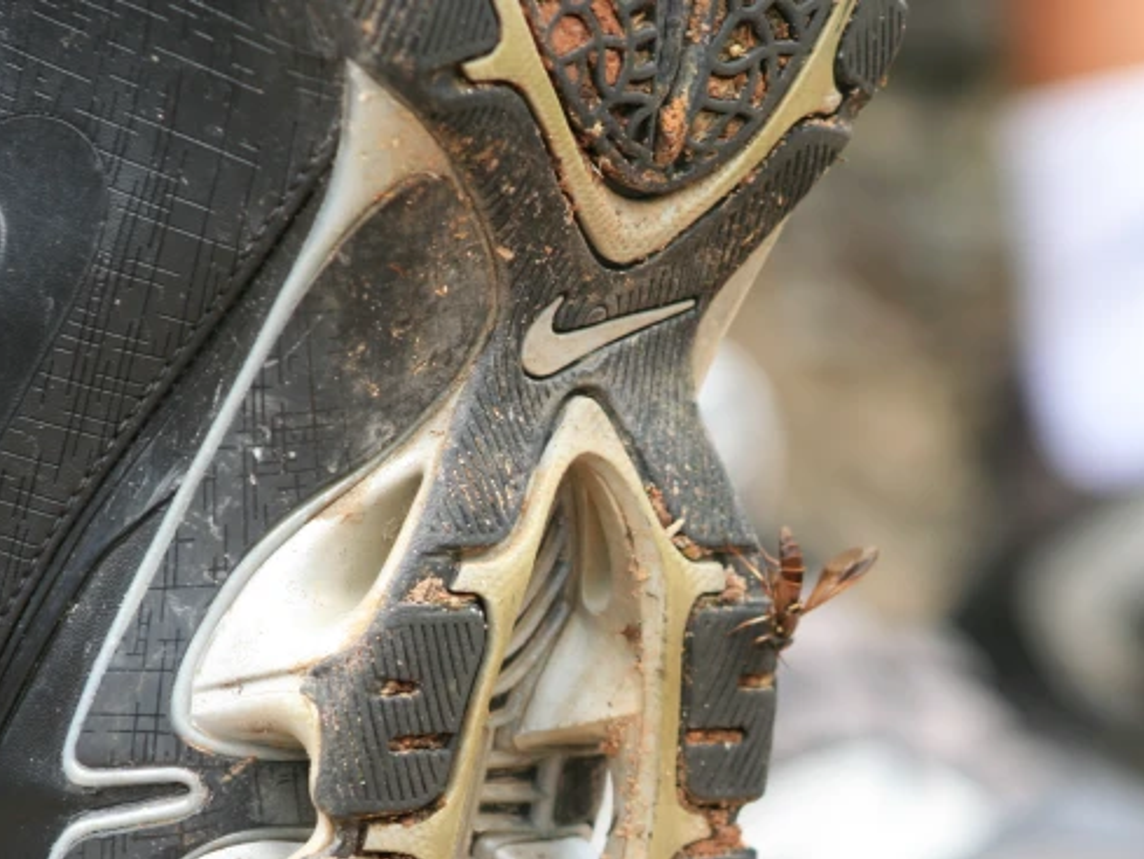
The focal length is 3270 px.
depth of the textured rubber tread at (396, 710): 370 mm
the surface at (543, 354) z-depth: 381 mm
range to the black tread lug at (728, 705): 390 mm
